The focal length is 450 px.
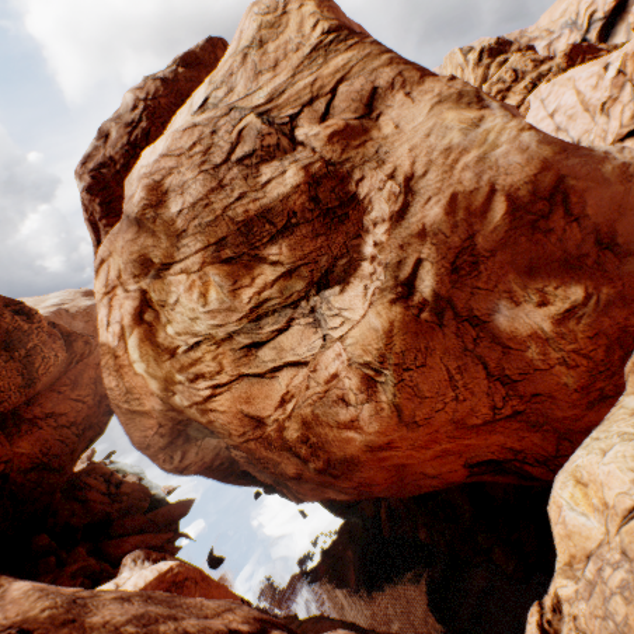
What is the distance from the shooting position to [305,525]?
127ft

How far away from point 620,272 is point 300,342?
11.7m

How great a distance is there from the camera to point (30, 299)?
4477 cm

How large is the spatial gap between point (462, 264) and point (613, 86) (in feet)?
111

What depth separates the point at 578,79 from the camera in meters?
49.6

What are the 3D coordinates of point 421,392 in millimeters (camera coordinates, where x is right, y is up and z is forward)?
(3795, -2792, 16992)

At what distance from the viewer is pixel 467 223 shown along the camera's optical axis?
17.4 meters

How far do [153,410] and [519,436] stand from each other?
52.8 ft

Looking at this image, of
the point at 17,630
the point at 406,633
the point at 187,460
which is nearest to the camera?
the point at 17,630

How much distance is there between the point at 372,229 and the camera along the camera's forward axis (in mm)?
18732

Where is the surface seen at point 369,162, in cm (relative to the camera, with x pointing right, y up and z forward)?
(216, 664, 1970)

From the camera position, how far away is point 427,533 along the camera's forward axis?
3277cm

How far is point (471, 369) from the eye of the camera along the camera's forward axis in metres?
17.2

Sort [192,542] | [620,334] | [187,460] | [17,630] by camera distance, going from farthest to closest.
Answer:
[192,542] → [187,460] → [620,334] → [17,630]

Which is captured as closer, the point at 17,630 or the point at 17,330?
the point at 17,630

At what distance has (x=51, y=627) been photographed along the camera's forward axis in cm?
392

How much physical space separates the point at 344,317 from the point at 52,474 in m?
30.5

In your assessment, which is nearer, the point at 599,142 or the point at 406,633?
the point at 406,633

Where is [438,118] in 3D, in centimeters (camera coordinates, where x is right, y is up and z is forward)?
(490, 816, 1924)

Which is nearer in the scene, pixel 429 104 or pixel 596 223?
pixel 596 223

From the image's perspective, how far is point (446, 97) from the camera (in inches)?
794

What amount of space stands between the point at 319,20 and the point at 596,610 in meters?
27.3

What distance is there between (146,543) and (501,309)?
39.6 metres
